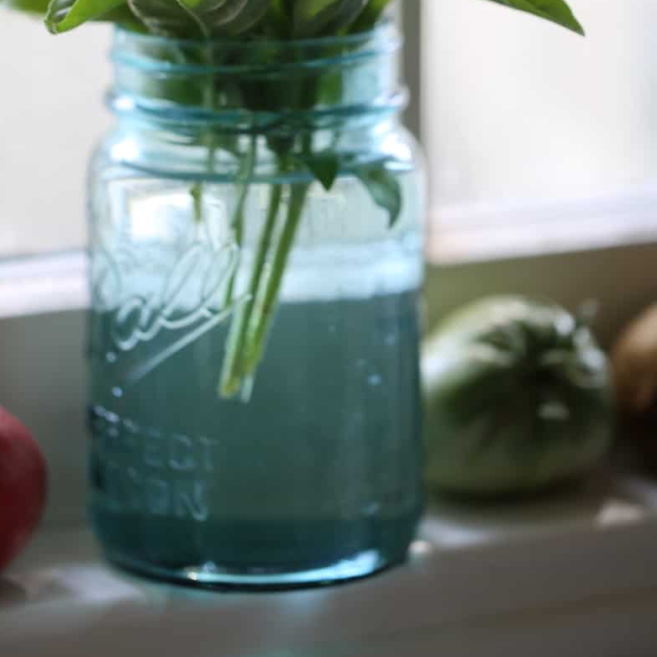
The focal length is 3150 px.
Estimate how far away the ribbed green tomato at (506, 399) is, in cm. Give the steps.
Edge pixels: (512, 296), (512, 499)
Actual size: about 5.0 cm
Size in the image = 499 - 296 = 203 px
Distance = focal length * actual size / size in the image = 3150 * 5.0 / 203 = 77.6 cm
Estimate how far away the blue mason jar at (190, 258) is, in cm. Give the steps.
Edge pixels: (261, 66), (261, 588)
Actual size: about 12.0 cm
Size in the image = 588 - 66 = 522 px
Distance = focal length * actual size / size in the image = 3150 * 12.0 / 522 = 72.4 cm
